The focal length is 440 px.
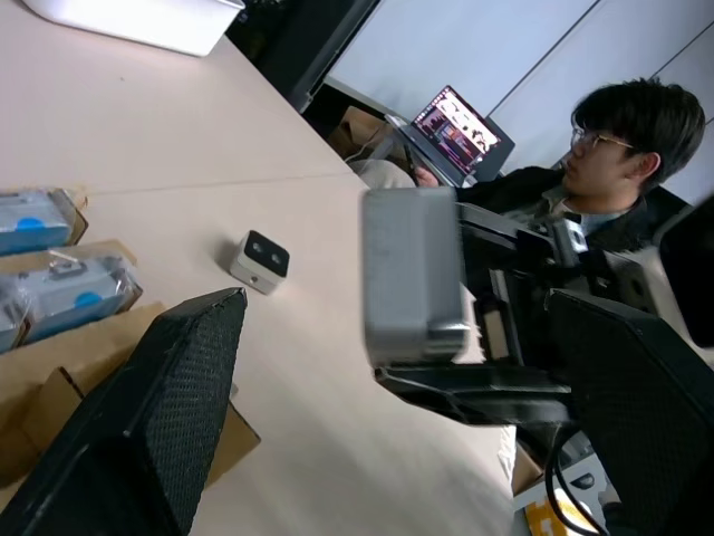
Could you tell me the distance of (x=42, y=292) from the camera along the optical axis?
0.178 metres

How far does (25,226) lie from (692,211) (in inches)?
10.40

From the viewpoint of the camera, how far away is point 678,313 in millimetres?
142

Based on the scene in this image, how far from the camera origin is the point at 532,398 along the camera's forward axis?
5.03 inches

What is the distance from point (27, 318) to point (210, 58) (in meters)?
0.582

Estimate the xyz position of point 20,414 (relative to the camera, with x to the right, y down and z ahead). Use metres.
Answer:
(-0.126, 0.053, 0.164)

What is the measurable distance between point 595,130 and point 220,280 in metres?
0.904

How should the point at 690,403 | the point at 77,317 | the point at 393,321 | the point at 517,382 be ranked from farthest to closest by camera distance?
the point at 77,317
the point at 517,382
the point at 393,321
the point at 690,403

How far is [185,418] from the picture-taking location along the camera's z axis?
0.227 feet

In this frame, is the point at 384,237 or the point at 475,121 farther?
the point at 475,121

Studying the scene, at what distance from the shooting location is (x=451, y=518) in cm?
31.5

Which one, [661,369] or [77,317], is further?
[77,317]

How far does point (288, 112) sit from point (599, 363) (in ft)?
2.342

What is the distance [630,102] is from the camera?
2.918 ft

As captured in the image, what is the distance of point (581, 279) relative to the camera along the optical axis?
161 mm

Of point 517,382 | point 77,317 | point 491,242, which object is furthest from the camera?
point 77,317

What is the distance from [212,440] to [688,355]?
3.20 inches

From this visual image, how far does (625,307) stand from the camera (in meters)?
0.083

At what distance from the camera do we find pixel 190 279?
0.307m

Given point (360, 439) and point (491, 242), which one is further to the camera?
point (360, 439)

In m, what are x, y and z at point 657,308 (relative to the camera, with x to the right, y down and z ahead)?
(0.102, 0.012, 0.147)

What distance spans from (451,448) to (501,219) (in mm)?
277

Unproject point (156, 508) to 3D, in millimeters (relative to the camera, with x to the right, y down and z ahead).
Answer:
(-28, 34, 62)
